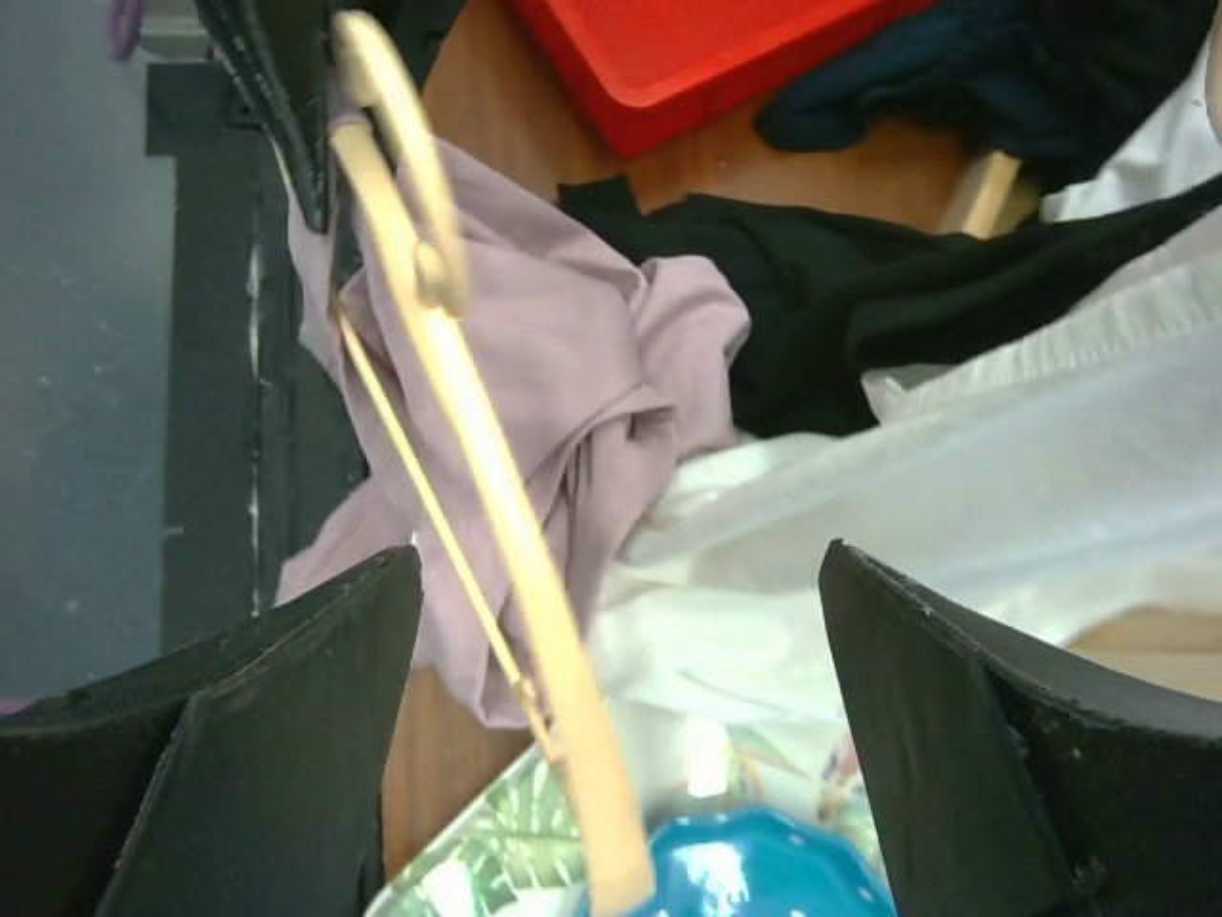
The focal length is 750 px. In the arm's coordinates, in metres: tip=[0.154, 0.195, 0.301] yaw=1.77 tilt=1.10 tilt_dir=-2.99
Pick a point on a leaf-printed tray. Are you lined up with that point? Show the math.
Leaf-printed tray: at (506, 858)
Where the gripper would land, going straight down: (576, 609)
Offset right in the image ≈ -0.033 m
Offset up in the image ≈ -0.130 m
Image right, in the arm's axes = (cos(yaw), sin(yaw)) = (cos(1.77), sin(1.77)) = (-0.198, 0.980)
Image up, in the arm's axes = (-sin(yaw), cos(yaw)) = (-0.980, -0.198)
Move = offset right × image right + offset up × image up = -0.033 × (-0.198, 0.980) + (-0.130) × (-0.980, -0.198) = (0.134, -0.007) m
New position = tip + move = (0.154, 0.195) + (0.134, -0.007) = (0.288, 0.188) m
Length of the move = √(0.134² + (-0.007)²) = 0.134 m
Lined up (within 0.02 m)? 0.134 ≥ 0.02, so no
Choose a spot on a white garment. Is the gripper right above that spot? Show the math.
White garment: at (1037, 482)
Where the gripper would land, going straight down: (576, 609)
Offset right in the image ≈ 0.094 m
Offset up in the image ≈ 0.019 m
Image right, in the arm's axes = (cos(yaw), sin(yaw)) = (cos(1.77), sin(1.77)) = (-0.198, 0.980)
Image up, in the arm's axes = (-sin(yaw), cos(yaw)) = (-0.980, -0.198)
Move = offset right × image right + offset up × image up = 0.094 × (-0.198, 0.980) + 0.019 × (-0.980, -0.198) = (-0.037, 0.088) m
New position = tip + move = (0.154, 0.195) + (-0.037, 0.088) = (0.117, 0.283) m
Length of the move = √((-0.037)² + 0.088²) = 0.095 m
Lined up (within 0.02 m)? 0.095 ≥ 0.02, so no
